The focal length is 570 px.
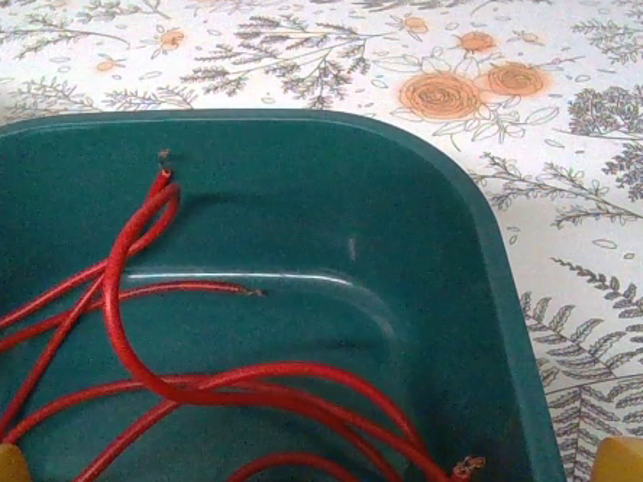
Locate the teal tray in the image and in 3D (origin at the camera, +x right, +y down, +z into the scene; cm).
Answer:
(490, 272), at (3.7, 0.7, 12.5)

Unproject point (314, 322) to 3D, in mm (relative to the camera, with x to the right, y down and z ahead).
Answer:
(-2, 27, 190)

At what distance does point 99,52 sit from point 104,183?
17.2 centimetres

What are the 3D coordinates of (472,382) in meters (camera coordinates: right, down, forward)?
(0.035, 0.033, 0.130)

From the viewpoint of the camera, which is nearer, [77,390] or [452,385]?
[452,385]

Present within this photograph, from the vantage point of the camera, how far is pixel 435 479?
13.3 centimetres

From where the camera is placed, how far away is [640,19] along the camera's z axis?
12.85 inches

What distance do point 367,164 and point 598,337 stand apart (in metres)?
0.10

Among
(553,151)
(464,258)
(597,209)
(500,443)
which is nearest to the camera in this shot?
(500,443)

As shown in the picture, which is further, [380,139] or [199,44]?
[199,44]

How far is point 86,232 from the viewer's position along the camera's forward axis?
18.7cm

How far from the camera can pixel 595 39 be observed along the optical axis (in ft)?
1.03

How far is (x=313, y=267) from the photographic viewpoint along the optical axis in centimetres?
19.7

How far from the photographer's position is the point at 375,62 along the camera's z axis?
0.30 metres

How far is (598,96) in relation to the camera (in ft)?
0.91

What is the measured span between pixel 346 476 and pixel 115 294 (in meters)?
0.08

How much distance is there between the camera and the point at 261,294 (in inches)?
7.77

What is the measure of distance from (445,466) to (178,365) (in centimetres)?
8.8
